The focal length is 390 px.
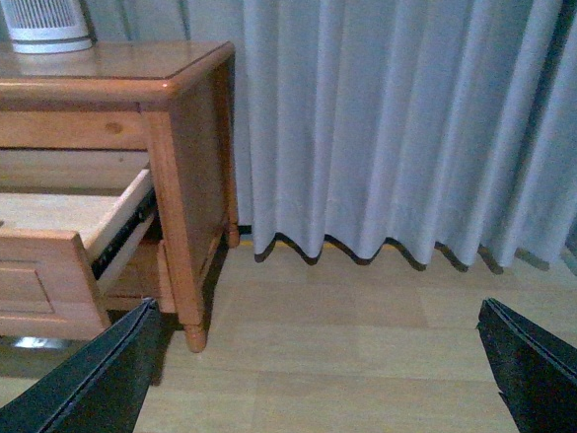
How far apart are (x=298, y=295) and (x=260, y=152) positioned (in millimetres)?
335

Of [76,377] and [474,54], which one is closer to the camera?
[76,377]

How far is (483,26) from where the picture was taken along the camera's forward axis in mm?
679

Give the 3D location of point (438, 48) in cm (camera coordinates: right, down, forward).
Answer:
(29.3, -32.8, 77.3)

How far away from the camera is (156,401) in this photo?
0.658 metres

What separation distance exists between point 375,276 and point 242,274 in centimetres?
32.4

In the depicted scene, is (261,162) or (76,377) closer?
(76,377)

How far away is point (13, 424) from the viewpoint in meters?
0.060

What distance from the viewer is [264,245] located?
101.3 centimetres

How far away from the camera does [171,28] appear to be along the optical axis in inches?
32.12

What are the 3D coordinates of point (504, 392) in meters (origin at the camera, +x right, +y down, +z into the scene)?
(0.050, 0.041, 0.089)

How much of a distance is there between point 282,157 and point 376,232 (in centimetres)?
29.7

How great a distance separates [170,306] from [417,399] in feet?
1.513

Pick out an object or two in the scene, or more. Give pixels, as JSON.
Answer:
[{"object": "honey-brown nightstand", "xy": [117, 68]}]

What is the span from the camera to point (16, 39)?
0.697 meters

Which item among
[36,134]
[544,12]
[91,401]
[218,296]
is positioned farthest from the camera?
[218,296]

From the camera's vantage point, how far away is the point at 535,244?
91.2cm

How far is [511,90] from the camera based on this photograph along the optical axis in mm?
745
